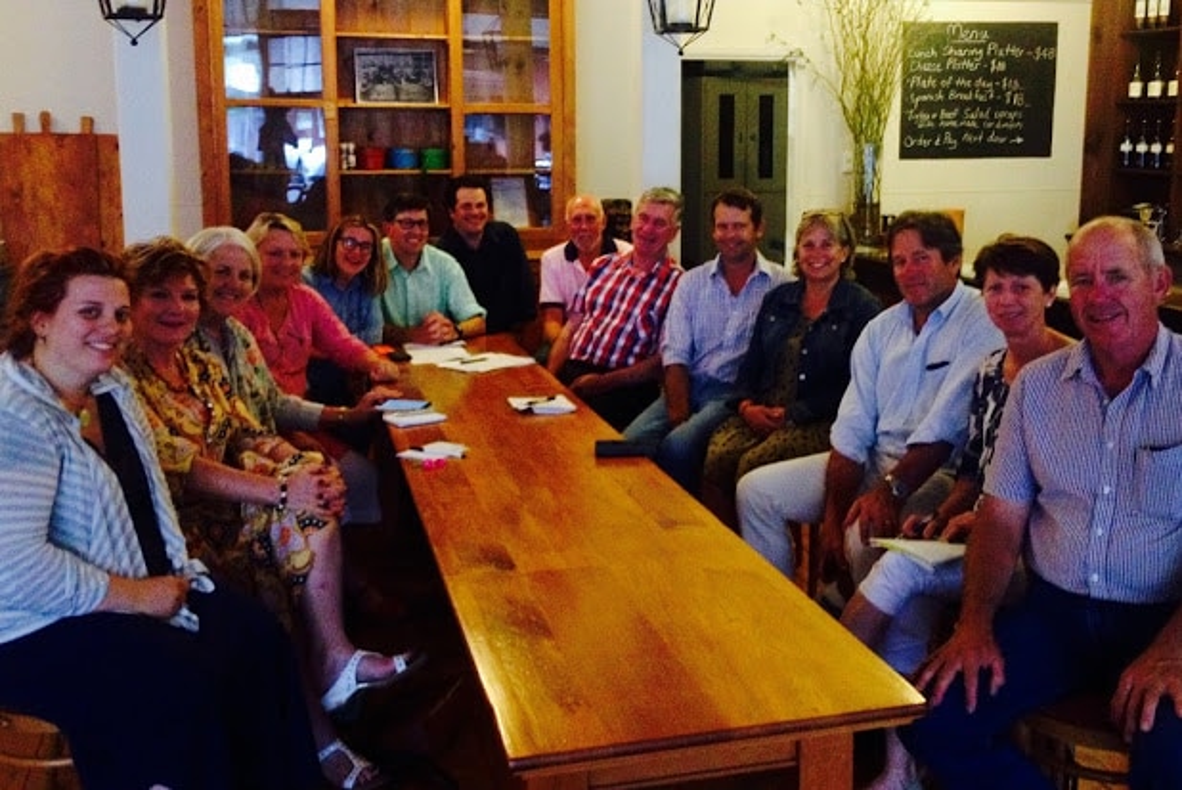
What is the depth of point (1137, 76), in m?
6.20
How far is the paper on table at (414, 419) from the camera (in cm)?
340.5
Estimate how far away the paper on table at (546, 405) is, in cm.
352.7
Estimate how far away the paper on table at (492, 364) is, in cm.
423.8
